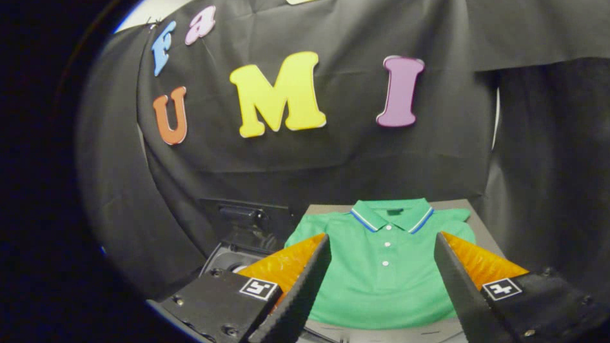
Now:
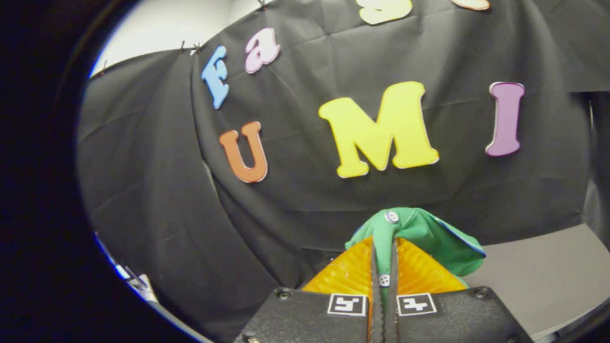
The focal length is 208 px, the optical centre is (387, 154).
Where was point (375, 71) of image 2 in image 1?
[282, 43]
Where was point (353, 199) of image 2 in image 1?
[253, 160]
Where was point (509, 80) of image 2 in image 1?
[407, 55]
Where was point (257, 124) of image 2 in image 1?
[183, 89]
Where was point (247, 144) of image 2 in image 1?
[174, 108]
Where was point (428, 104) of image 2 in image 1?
[320, 72]
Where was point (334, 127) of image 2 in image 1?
[240, 91]
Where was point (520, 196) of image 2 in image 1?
[412, 171]
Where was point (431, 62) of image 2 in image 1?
[332, 36]
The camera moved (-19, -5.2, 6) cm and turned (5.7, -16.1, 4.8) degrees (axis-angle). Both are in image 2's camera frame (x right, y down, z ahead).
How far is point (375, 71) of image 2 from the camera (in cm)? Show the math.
In image 1: (282, 43)
Lens distortion: too large to triangulate
Estimated depth ≈ 61.9 cm
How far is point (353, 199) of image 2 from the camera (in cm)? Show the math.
In image 1: (253, 160)
Lens distortion: too large to triangulate
Estimated depth ≈ 75.7 cm
